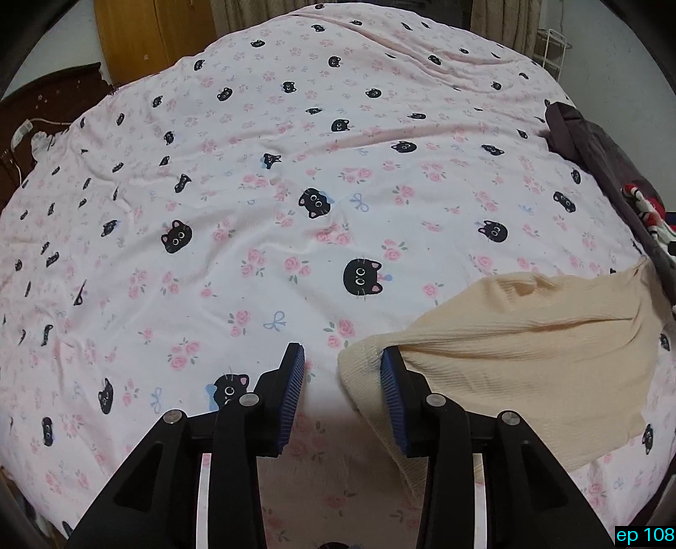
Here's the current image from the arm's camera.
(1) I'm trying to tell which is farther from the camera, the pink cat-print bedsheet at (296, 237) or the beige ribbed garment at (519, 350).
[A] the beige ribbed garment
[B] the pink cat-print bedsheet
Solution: [B] the pink cat-print bedsheet
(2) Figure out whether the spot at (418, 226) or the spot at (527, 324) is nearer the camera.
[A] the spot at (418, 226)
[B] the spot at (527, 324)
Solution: [B] the spot at (527, 324)
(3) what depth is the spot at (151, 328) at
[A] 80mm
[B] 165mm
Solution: [B] 165mm
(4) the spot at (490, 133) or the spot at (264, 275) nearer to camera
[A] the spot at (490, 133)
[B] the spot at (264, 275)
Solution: [B] the spot at (264, 275)
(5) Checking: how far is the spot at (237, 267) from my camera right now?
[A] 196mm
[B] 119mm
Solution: [A] 196mm
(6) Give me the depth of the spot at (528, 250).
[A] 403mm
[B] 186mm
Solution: [B] 186mm
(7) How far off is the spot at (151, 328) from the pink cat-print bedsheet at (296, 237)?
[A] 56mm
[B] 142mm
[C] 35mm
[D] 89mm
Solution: [B] 142mm
